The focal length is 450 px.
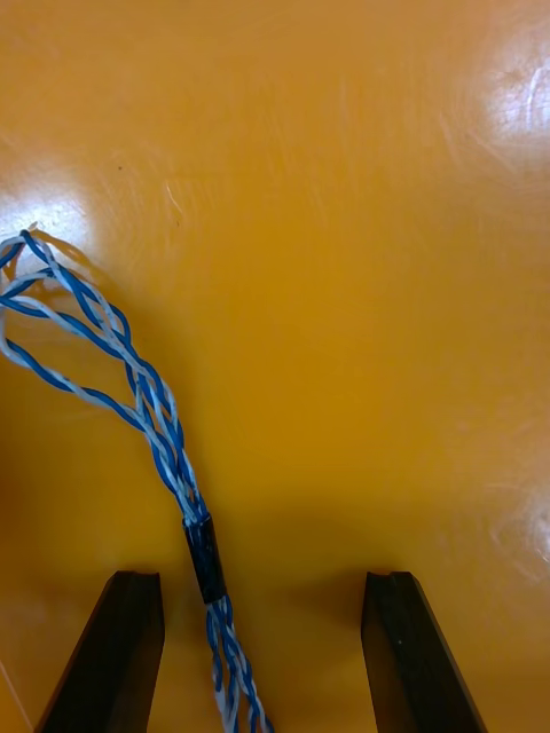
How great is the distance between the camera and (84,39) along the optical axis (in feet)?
0.239

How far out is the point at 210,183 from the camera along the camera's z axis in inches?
3.09

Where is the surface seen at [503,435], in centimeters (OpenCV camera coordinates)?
(4.8, 1.4, 9.1)

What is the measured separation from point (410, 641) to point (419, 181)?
0.082 metres

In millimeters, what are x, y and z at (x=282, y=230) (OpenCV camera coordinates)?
(3, -24, 81)

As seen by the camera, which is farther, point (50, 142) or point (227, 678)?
point (227, 678)

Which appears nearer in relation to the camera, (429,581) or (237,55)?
(237,55)

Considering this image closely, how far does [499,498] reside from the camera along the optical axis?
0.094 metres

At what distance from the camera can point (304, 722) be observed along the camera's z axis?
11.2cm

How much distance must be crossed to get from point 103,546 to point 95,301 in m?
0.055

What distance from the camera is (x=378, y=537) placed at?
0.097 metres

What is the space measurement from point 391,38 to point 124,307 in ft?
0.210

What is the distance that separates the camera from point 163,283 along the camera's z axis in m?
0.083

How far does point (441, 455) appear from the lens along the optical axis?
0.092 m

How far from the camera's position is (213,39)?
0.239 ft

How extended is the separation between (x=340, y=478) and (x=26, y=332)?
6.8 cm

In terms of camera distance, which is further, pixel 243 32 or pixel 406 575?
pixel 406 575

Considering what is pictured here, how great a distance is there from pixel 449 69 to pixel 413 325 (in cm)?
4.3

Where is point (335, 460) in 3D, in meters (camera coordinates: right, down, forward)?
(0.014, 0.019, 0.092)

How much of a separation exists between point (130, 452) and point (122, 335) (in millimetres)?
26

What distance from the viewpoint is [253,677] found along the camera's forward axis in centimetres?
10.8
